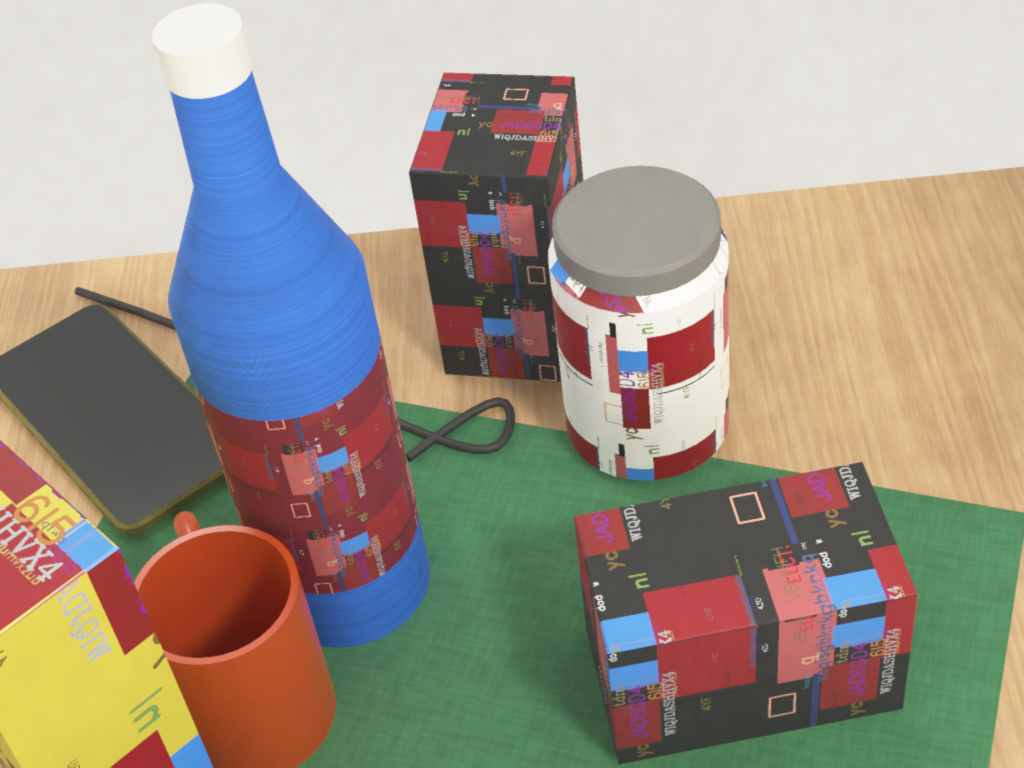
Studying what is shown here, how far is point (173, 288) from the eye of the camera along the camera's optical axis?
2.058 ft

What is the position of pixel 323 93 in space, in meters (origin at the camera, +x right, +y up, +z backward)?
(-0.246, 0.379, -2.190)

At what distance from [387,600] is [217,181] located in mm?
229

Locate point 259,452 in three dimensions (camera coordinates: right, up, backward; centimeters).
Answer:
(-9.8, -2.7, -65.3)

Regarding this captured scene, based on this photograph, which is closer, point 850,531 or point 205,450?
point 850,531

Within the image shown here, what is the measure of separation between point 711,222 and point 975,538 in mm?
189

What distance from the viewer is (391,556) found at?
71.9 cm

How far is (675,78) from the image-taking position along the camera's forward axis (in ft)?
7.019

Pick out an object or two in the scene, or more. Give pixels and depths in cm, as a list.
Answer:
- bottle [286,348]: 61.3 cm
- jar [642,321]: 71.3 cm

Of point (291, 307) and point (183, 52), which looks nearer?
point (183, 52)

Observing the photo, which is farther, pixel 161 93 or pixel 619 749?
pixel 161 93

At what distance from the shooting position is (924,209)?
910 mm

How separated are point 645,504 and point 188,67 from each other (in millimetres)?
258

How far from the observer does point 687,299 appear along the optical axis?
0.712m

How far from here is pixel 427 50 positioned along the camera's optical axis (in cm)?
223.5

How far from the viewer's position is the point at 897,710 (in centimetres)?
69.7

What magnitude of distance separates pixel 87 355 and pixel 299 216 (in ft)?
1.035

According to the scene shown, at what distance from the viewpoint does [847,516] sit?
26.27 inches
